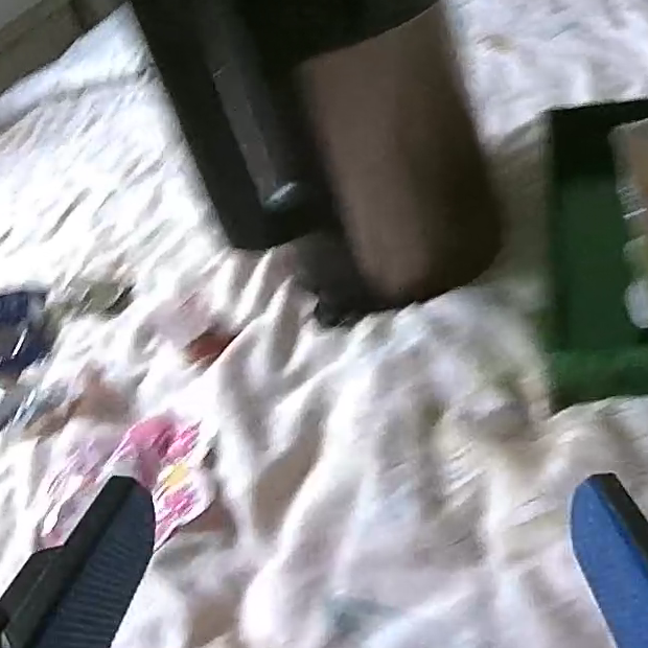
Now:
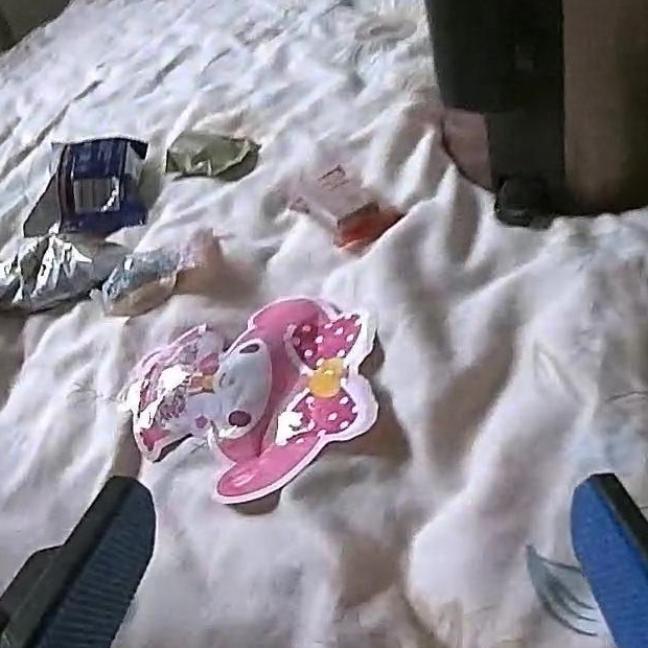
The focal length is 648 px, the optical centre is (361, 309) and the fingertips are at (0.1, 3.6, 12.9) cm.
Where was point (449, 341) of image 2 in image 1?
[267, 435]
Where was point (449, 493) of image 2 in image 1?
[270, 555]
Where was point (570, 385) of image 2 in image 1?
[354, 460]
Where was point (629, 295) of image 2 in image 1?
[409, 379]
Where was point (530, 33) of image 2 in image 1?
[297, 173]
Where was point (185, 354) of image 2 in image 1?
[77, 466]
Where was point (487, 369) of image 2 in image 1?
[297, 454]
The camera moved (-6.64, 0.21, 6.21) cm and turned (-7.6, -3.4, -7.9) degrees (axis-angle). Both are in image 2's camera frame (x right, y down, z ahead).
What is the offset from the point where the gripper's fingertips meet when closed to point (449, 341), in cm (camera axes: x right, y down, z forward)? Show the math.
In image 1: (267, 435)
Lens distortion: small
With the camera's turn undone = (267, 435) rotated by (7.6, 3.4, 7.9) degrees = (297, 336)
Shift in x = 297 − 449 = -152 px
Pixels from centre = 297 − 361 = -64 px
Depth = (focal length × move right − pixels from centre × move ahead) ÷ shift = (648 × (-6.64) − (-64) × 6.21) ÷ (-152) = (-4302.72 − (-397.44)) ÷ (-152) = -3905.28 ÷ (-152) = 25.7 cm
Right of the camera = (x − centre x) × depth ÷ focal length = (449 − 361) × 25.7 ÷ 648 = 3.5 cm
Down from the camera = (y − centre y) × depth ÷ focal length = (341 − 309) × 25.7 ÷ 648 = 1.3 cm
From the fingertips = (right, down, depth) − fingertips = (3.5, 1.3, 25.7) − (0.1, 3.6, 12.9) = (3.4, -2.3, 12.8) cm
Between the fingers? no
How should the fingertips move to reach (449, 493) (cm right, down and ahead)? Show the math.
In image 1: (270, 555)
Lens distortion: too large to triangulate
Depth ≈ 21.5 cm
Right of the camera ≈ 3.1 cm
Down from the camera ≈ 6.3 cm
From the fingertips = (right, down, depth) − fingertips = (3.1, 6.3, 21.5) − (0.1, 3.6, 12.9) = (3.0, 2.7, 8.6) cm
Between the fingers? no
